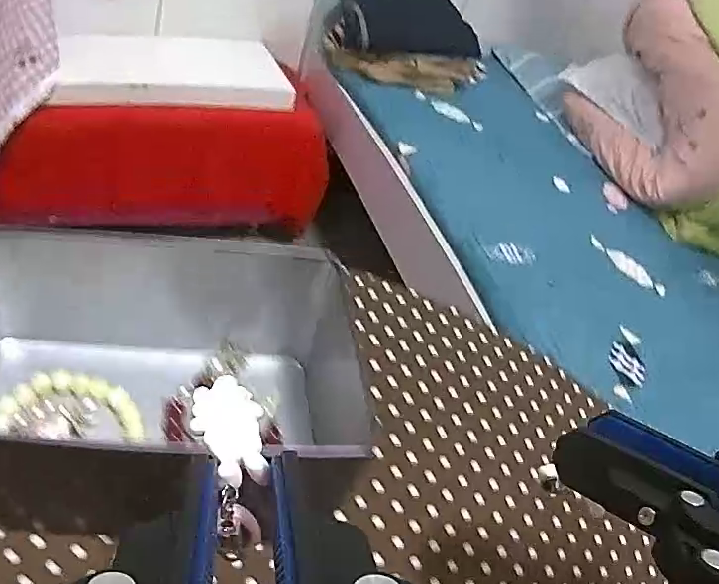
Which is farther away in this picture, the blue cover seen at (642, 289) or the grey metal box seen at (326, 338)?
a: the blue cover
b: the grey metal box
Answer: a
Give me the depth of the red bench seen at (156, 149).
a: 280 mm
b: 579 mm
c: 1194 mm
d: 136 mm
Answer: c
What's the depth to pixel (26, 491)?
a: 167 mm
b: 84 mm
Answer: a
